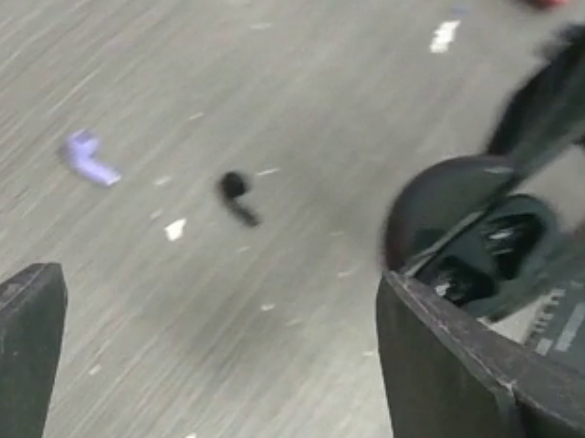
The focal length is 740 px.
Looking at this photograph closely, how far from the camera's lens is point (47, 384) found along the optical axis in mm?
135

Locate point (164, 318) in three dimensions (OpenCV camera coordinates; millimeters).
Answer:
(-64, 50, 365)

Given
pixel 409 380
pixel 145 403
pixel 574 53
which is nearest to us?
pixel 409 380

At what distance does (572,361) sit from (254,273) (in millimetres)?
200

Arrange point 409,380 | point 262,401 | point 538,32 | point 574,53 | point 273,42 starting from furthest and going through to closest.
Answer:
point 538,32 → point 273,42 → point 262,401 → point 574,53 → point 409,380

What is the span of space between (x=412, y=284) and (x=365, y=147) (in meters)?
0.314

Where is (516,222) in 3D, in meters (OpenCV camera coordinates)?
(0.061, 0.001, 0.207)

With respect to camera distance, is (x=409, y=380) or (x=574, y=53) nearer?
(x=409, y=380)

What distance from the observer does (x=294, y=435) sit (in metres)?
0.373

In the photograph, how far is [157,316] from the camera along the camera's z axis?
1.194 ft

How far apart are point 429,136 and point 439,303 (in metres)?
0.352

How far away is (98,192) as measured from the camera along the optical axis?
37.2 cm

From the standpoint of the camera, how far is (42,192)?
360 mm

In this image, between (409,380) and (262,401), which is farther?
(262,401)

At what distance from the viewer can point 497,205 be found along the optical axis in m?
0.204

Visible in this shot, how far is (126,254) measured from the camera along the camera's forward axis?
0.368 m

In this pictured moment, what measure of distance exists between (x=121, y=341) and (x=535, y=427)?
0.298 metres

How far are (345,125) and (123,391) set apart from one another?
202 millimetres

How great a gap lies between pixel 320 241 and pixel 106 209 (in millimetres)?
119

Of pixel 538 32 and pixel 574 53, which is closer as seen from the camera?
pixel 574 53

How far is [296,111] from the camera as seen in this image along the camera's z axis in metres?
0.433

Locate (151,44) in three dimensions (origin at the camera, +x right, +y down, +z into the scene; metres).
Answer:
(-0.080, -0.099, 0.410)

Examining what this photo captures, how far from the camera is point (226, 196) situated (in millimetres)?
396
